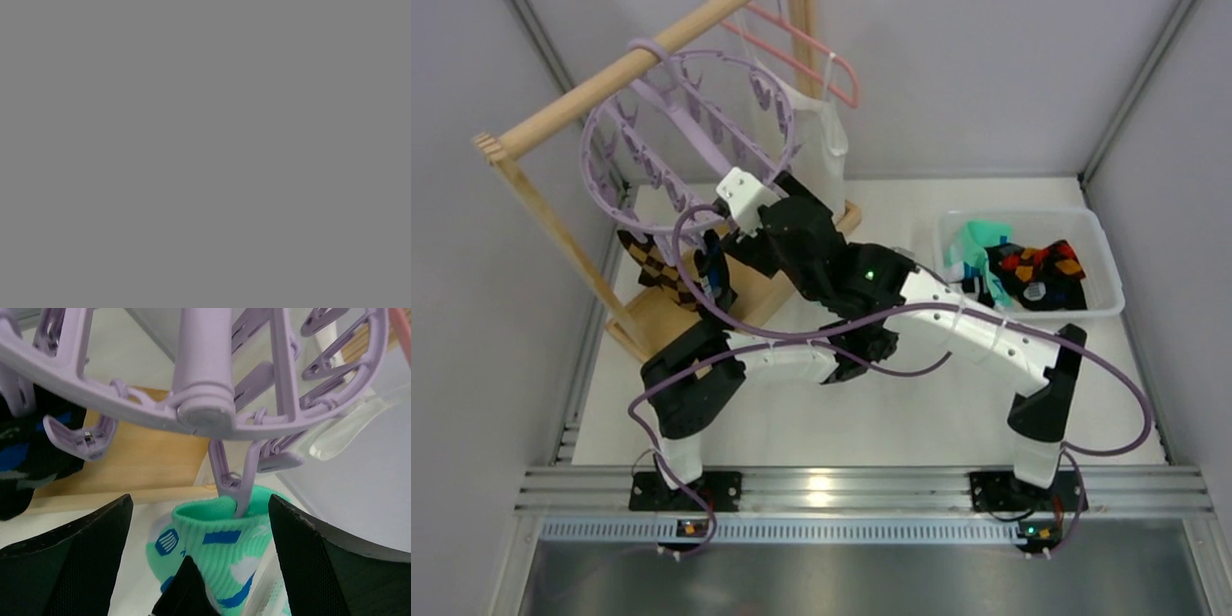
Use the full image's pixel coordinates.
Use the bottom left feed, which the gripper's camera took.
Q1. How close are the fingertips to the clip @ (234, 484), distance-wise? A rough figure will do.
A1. 3 cm

